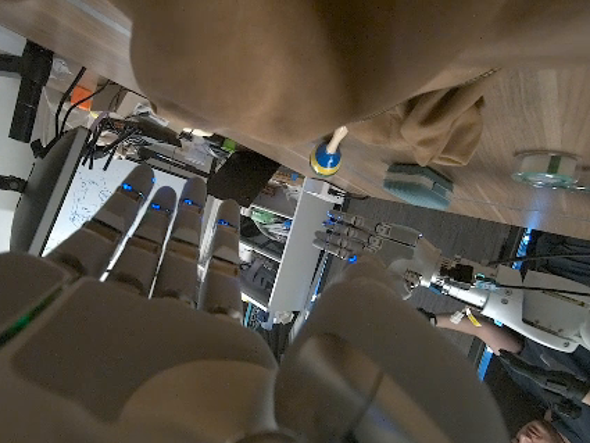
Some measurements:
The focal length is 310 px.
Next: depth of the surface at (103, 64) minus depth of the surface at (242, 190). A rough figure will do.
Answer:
-53 centimetres
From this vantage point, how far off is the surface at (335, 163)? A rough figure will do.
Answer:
55 centimetres
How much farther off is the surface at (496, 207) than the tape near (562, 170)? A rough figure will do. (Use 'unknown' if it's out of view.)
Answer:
37 centimetres
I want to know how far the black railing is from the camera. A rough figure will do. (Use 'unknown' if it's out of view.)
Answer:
unknown
